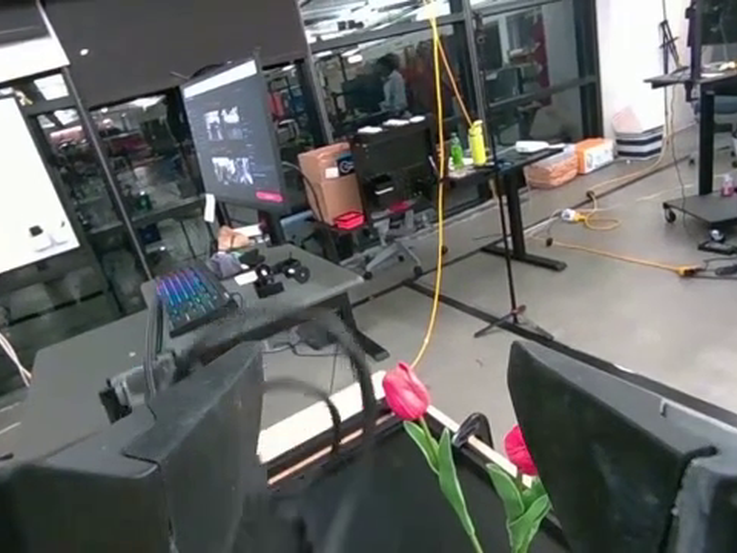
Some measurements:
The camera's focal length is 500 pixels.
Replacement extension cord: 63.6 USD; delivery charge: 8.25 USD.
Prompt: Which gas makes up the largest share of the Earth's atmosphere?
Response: Nitrogen

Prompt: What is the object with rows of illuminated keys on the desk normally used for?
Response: Typing on a computer

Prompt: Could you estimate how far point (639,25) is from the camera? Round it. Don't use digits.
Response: Four hundred ninety-five centimetres.

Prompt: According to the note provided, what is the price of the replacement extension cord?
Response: 63.6 USD

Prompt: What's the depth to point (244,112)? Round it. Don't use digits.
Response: One hundred eight centimetres.

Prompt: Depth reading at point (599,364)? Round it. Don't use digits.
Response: Two hundred thirty-two centimetres.

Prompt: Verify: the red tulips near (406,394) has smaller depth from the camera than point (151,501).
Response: No.

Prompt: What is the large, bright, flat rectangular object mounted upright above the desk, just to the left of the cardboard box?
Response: It is a display screen.

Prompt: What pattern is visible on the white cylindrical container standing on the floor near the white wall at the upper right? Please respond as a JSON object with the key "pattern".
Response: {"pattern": "horizontal stripes"}

